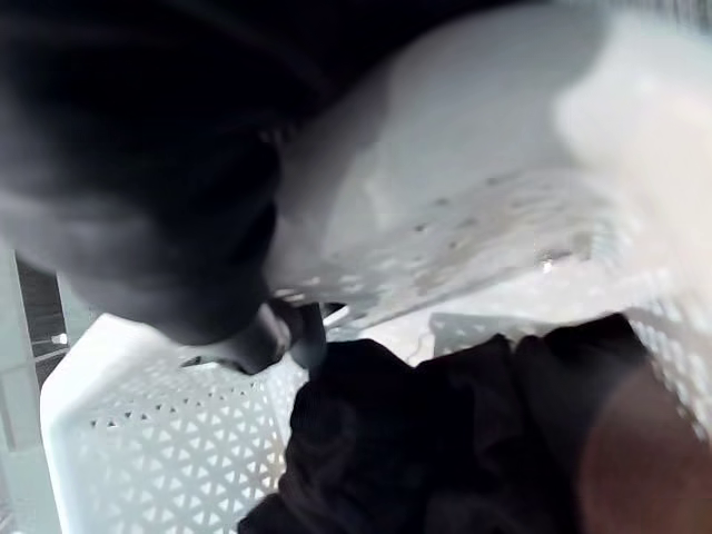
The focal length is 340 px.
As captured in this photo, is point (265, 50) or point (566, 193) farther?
point (566, 193)

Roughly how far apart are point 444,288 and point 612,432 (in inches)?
3.39

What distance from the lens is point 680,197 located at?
6.8 cm

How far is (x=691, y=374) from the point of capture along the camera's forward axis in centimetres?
10.9

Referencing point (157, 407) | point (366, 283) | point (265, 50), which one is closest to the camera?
point (265, 50)

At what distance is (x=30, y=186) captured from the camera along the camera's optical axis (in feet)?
0.138

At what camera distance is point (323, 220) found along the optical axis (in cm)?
7.5

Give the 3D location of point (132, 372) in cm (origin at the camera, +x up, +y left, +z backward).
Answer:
(-4.3, 9.9, -15.9)

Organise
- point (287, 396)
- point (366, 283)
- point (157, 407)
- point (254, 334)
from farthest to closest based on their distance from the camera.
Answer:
point (287, 396) > point (157, 407) > point (366, 283) > point (254, 334)

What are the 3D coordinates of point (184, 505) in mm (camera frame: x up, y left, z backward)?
(-156, 111, -235)

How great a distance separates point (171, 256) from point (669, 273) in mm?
123

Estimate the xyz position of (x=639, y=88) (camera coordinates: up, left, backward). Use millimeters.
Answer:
(31, -47, -54)

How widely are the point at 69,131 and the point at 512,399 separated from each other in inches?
7.14

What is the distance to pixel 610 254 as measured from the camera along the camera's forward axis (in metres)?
0.115

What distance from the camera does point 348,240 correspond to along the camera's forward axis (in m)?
0.080

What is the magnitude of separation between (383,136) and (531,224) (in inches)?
2.36

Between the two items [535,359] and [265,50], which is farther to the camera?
[535,359]

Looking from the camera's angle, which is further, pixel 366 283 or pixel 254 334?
pixel 366 283

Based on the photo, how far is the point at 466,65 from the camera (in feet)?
0.171

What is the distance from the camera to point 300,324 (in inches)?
5.05

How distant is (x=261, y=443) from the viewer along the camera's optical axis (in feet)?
0.898

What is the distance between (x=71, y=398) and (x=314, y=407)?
0.443ft
